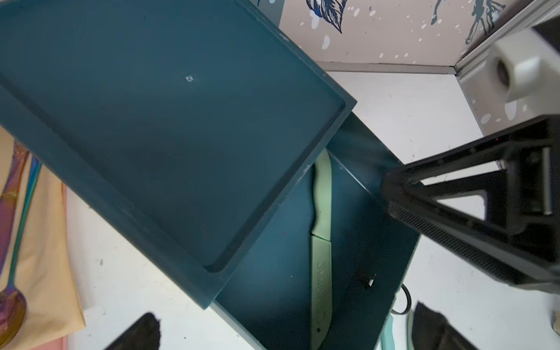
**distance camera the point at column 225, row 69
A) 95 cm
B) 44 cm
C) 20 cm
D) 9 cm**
C)

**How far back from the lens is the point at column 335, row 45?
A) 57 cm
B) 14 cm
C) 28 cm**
A)

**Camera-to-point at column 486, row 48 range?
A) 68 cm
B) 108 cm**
A)

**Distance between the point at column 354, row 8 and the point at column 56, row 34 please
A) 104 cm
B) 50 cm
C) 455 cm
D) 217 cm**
B)

